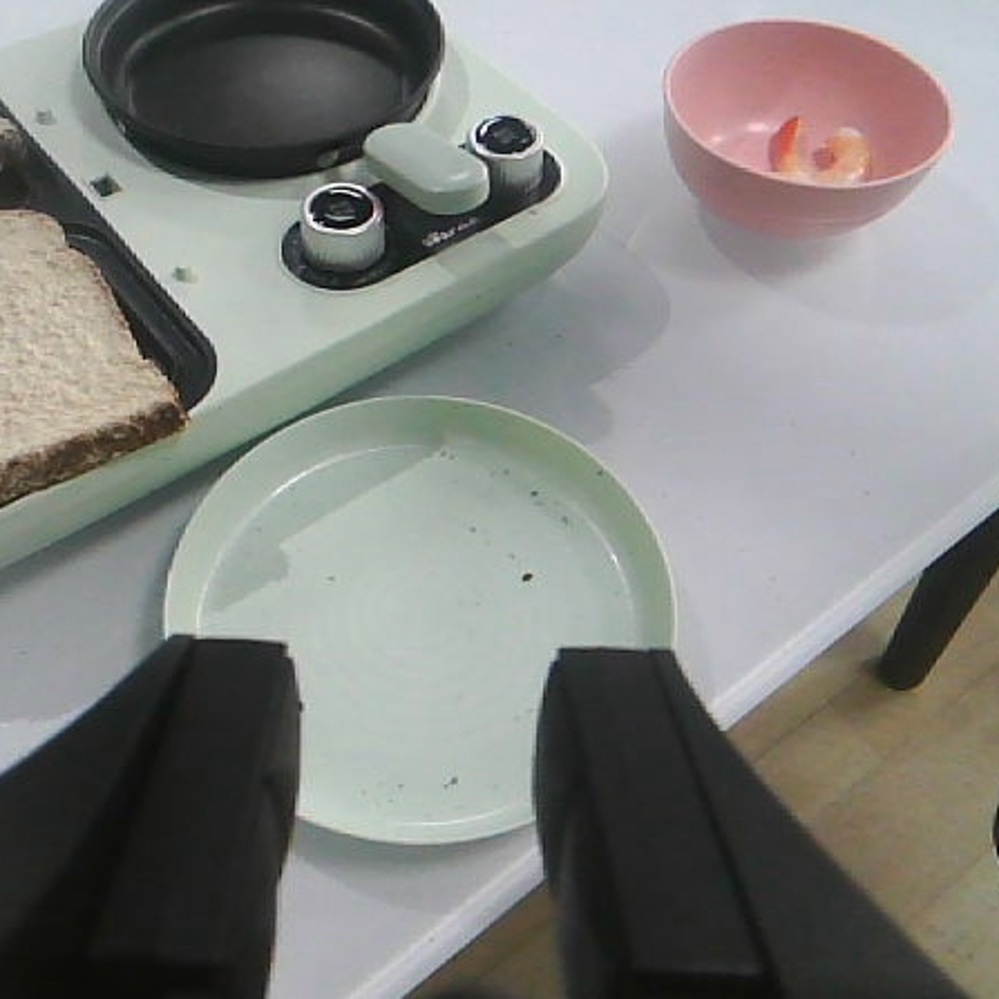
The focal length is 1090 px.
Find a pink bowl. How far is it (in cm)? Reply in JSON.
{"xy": [752, 74], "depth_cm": 57.2}
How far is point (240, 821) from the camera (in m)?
0.085
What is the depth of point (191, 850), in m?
0.082
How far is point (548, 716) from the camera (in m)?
0.111
